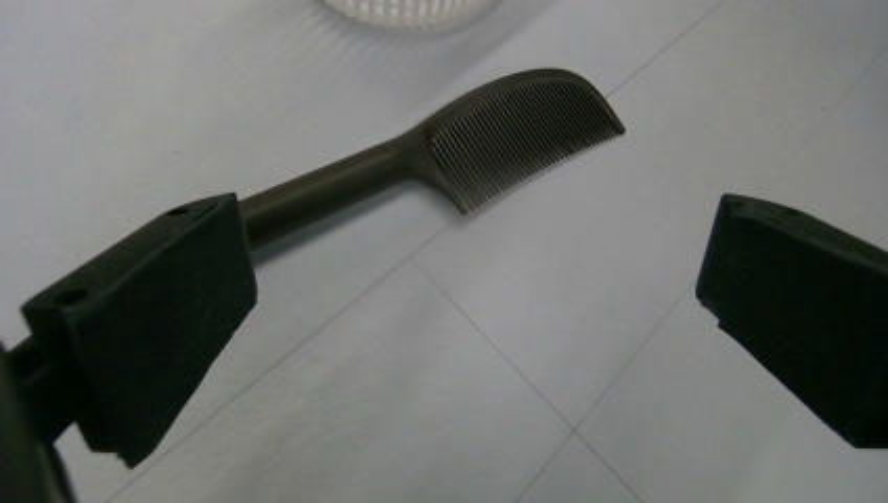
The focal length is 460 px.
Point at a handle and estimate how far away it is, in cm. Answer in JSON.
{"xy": [325, 191], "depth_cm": 17.7}
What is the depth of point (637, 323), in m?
0.19
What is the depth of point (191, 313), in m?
0.07
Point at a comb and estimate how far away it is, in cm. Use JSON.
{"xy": [537, 116], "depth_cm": 21.8}
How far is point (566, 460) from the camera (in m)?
0.17
